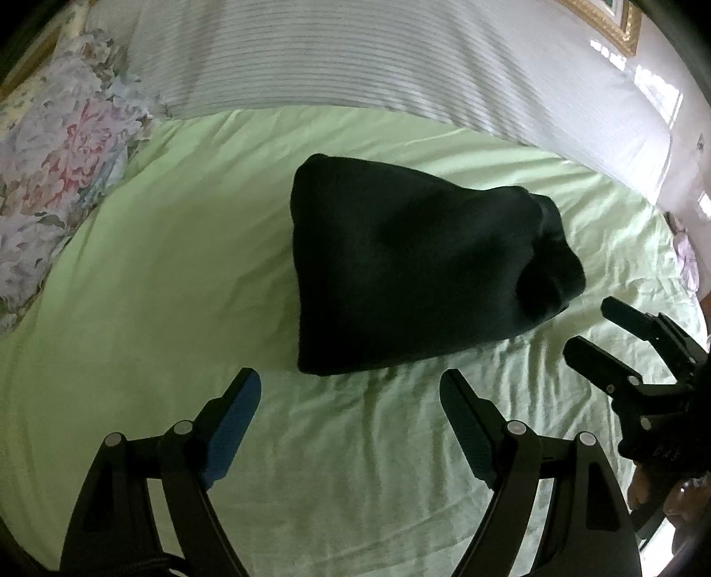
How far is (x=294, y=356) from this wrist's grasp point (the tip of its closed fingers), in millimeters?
66

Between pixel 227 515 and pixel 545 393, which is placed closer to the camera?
pixel 227 515

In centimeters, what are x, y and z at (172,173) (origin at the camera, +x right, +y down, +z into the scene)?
(-20.9, -14.6, 25.1)

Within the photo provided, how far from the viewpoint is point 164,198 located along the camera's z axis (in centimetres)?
23.5

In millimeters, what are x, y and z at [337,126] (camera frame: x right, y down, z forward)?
(-15, -211, 294)

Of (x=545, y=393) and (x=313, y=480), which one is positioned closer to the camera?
(x=313, y=480)

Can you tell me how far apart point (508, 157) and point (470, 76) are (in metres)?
0.14

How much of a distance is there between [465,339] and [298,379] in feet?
0.37

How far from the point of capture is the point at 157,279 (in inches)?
7.76

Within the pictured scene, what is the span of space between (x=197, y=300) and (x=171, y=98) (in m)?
0.38

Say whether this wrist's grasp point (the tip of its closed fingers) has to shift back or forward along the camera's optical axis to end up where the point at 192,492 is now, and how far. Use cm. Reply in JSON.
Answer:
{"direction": "back", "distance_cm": 8.5}

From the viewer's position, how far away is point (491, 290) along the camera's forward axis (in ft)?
0.54

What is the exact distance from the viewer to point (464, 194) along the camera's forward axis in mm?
173

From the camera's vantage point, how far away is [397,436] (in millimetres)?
163

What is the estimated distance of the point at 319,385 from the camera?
177mm

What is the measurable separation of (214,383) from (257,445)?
5.2cm

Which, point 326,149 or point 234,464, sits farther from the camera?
point 326,149

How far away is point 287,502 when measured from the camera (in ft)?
0.44

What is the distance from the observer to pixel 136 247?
8.14 inches

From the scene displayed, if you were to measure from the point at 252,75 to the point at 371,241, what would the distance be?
1.119 feet

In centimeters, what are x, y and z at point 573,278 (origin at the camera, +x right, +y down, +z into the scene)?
(17.8, -1.5, 16.5)

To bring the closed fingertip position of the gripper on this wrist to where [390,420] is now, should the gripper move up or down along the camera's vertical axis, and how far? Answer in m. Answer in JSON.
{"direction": "down", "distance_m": 0.047}

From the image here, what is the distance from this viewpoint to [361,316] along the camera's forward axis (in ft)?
0.47

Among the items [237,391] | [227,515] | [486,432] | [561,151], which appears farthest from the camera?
[561,151]

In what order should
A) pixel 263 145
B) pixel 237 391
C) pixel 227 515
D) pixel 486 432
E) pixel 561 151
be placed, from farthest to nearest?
pixel 561 151
pixel 263 145
pixel 227 515
pixel 237 391
pixel 486 432

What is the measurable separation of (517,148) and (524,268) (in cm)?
31.5

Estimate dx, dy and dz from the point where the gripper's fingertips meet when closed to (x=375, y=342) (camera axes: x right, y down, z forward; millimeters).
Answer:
(14, -10, 16)
